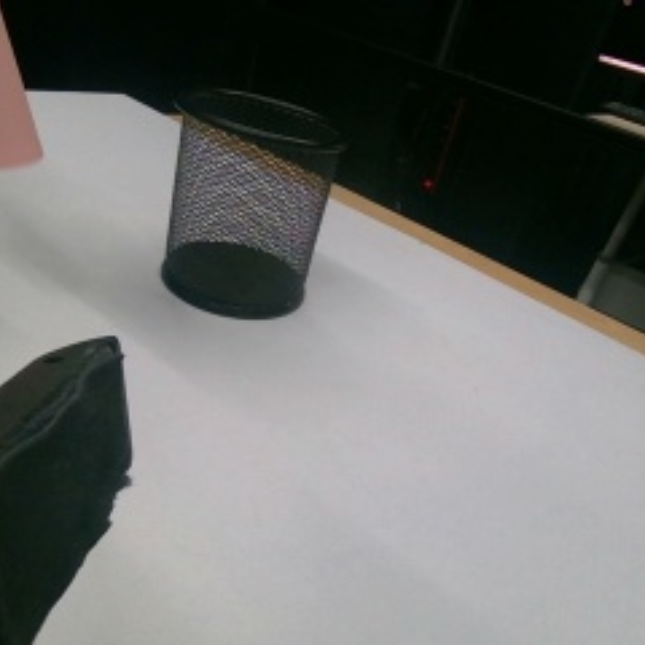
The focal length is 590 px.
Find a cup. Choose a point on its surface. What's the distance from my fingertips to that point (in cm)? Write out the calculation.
Where the fingertips would meet: at (385, 367), depth ≈ 11.2 cm
Cup: at (259, 146), depth ≈ 26.6 cm
Ahead = object depth - fingertip depth = 26.6 - 11.2 = 15.4 cm
Right of the fingertips ≈ -4.5 cm
Down from the fingertips ≈ -8.9 cm
Total distance = √(ahead² + right² + down²) = √(15.4² + (-4.5)² + (-8.9)²) = 18.3 cm
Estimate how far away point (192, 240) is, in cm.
29.7
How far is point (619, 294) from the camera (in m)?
1.615
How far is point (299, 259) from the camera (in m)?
0.312
